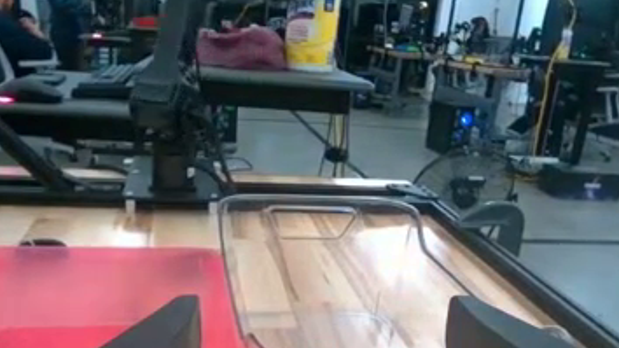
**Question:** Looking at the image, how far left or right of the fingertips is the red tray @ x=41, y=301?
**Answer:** left by 19.5 cm

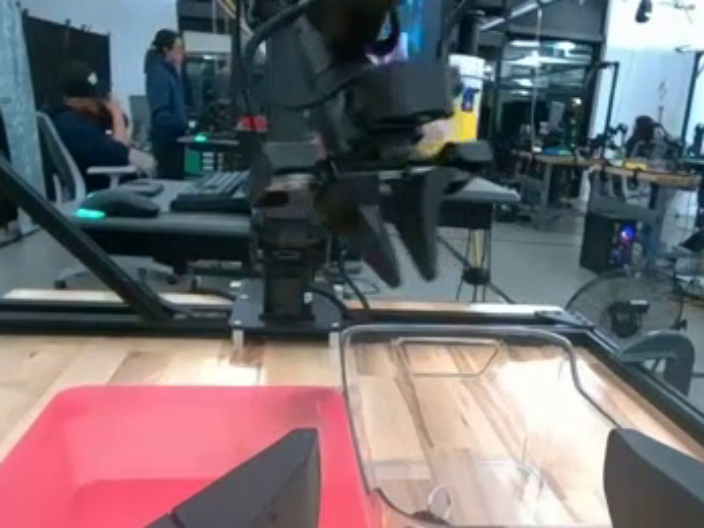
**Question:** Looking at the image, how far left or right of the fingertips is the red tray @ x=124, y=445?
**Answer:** left by 20.1 cm

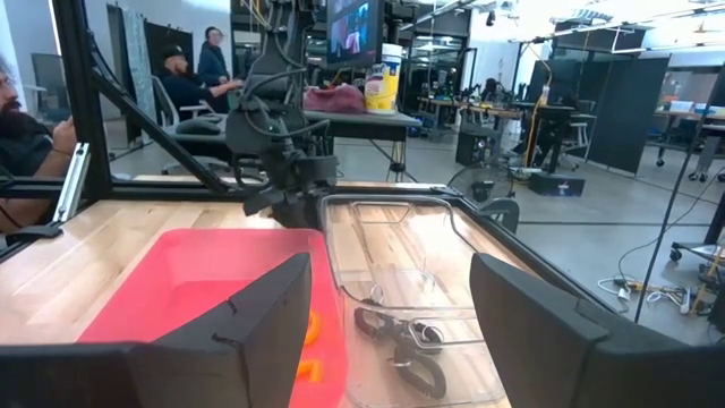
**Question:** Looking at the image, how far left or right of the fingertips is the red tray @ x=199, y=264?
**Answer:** left by 20.4 cm

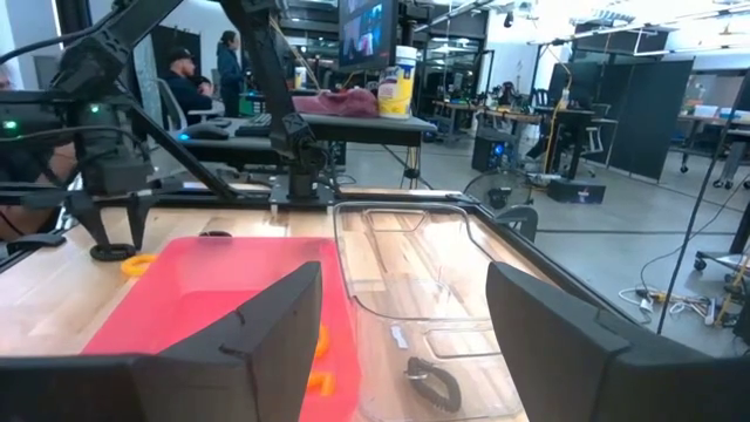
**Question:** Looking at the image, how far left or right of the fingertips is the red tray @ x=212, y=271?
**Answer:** left by 19.7 cm

